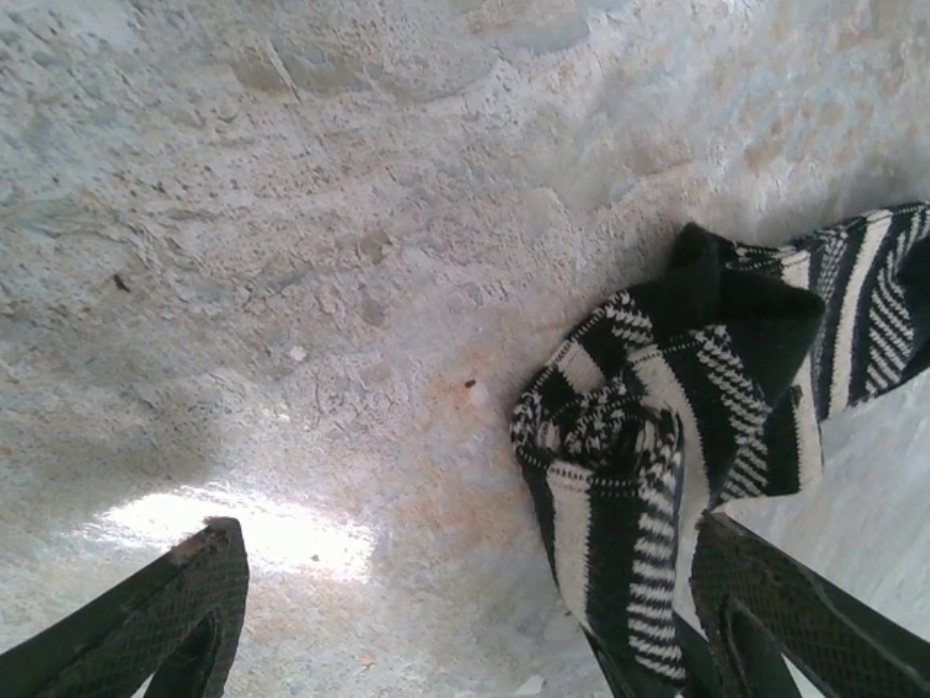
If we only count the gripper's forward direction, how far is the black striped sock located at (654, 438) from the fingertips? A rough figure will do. About 3 cm
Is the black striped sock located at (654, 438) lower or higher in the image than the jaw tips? Higher
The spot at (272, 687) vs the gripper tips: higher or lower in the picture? Lower
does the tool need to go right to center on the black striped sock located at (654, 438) Yep
